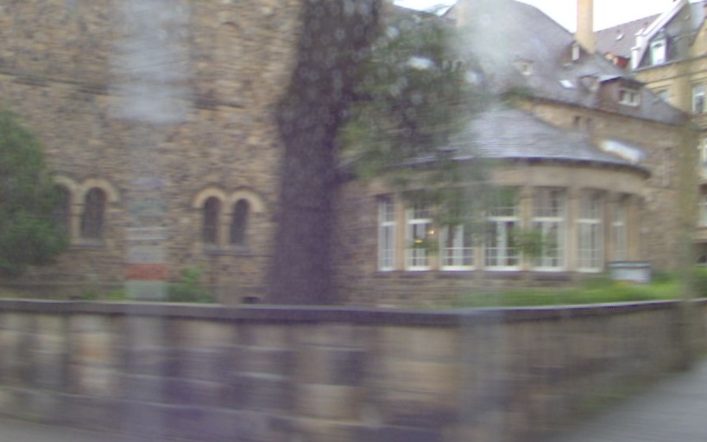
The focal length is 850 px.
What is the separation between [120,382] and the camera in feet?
24.2

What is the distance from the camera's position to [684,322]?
14.9m

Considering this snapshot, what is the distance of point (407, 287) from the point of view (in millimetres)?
27919

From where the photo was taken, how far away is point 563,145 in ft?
91.0

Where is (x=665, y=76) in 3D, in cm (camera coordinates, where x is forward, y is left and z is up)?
(5998, -2150, 960)

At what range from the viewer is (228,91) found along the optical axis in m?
26.7

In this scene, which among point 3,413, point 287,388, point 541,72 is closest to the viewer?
point 287,388

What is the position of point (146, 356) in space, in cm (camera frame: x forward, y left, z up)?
(712, 177, -111)

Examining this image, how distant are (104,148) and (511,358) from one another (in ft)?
63.1

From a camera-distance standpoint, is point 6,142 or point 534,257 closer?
point 534,257

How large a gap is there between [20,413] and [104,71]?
17879 millimetres

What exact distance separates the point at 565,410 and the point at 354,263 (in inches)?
867

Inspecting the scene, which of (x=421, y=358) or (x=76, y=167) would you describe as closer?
(x=421, y=358)

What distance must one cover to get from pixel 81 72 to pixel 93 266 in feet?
17.3

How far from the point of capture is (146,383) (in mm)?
7108

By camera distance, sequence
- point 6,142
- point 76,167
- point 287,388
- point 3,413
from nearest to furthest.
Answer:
point 287,388 < point 3,413 < point 6,142 < point 76,167

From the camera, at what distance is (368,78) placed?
11787 mm

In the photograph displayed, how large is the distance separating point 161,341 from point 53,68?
18.5 meters

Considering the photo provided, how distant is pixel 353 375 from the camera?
6.18m

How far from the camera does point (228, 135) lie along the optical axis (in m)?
26.5

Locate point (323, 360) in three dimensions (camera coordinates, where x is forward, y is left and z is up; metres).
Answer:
(6.29, 0.23, -1.00)

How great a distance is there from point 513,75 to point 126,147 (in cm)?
1987

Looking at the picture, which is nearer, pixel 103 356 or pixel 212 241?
pixel 103 356
